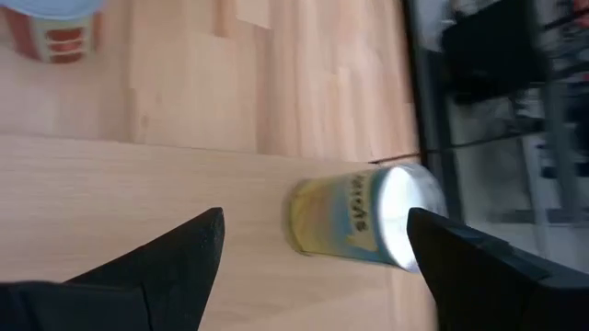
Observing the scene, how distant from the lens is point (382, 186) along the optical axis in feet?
0.581

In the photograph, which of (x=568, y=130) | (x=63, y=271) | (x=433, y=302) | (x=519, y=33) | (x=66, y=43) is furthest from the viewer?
(x=568, y=130)

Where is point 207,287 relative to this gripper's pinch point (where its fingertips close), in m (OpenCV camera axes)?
(-0.036, 0.018, -0.019)

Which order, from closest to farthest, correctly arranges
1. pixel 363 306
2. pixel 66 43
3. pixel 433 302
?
pixel 66 43
pixel 363 306
pixel 433 302

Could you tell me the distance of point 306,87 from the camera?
0.342m

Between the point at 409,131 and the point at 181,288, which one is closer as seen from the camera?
the point at 181,288

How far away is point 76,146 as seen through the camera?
6.83 inches

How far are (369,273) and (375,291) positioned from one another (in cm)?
2.0

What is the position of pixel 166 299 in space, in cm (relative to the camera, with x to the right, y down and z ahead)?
(-2.8, 3.0, 6.7)

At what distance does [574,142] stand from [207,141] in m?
2.943

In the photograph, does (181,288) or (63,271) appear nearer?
(181,288)

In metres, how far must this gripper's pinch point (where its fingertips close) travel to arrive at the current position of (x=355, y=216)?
0.079

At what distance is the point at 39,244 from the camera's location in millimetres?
157

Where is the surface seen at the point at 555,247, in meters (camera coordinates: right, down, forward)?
(2.071, 0.629, 2.315)

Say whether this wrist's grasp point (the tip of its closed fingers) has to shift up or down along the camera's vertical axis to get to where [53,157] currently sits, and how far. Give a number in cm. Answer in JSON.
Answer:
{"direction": "up", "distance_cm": 2.4}

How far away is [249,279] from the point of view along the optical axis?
222mm

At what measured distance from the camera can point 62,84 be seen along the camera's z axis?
0.688 ft

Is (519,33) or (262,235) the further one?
(519,33)

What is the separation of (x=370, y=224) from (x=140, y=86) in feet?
0.677

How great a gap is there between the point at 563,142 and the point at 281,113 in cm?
282.9

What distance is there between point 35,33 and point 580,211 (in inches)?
120.80

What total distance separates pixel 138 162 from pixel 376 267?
240 millimetres

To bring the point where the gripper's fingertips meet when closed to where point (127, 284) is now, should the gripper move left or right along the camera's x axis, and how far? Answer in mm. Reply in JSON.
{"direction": "left", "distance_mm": 42}

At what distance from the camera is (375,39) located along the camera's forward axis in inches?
17.10

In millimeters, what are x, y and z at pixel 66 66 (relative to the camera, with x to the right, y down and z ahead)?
(-163, -73, 212)

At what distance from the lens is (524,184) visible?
2.689 metres

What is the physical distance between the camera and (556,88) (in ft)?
7.396
